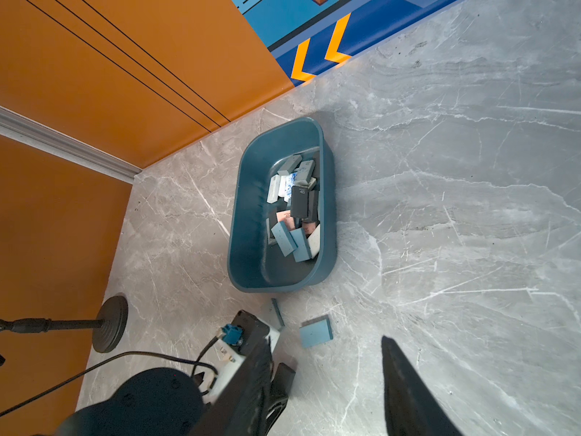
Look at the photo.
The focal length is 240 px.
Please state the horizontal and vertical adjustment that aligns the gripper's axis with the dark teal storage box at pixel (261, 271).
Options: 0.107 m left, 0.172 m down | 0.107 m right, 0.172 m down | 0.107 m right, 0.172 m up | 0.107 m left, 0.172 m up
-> 0.107 m left, 0.172 m down
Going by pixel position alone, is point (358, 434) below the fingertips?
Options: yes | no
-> yes
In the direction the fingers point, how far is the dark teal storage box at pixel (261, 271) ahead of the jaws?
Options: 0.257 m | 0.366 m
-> 0.257 m
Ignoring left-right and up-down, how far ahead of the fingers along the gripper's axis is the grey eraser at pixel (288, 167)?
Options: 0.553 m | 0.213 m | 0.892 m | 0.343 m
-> 0.343 m
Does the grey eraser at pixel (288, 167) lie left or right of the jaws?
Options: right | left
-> left
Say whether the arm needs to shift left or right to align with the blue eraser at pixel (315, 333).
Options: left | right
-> left
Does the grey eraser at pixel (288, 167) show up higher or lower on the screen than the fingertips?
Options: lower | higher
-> higher
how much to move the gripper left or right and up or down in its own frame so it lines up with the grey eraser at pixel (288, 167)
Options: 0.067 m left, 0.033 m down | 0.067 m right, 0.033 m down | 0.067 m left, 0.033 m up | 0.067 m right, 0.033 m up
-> 0.067 m left, 0.033 m down
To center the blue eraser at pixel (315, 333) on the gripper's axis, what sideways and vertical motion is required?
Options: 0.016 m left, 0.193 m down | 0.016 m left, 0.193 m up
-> 0.016 m left, 0.193 m down
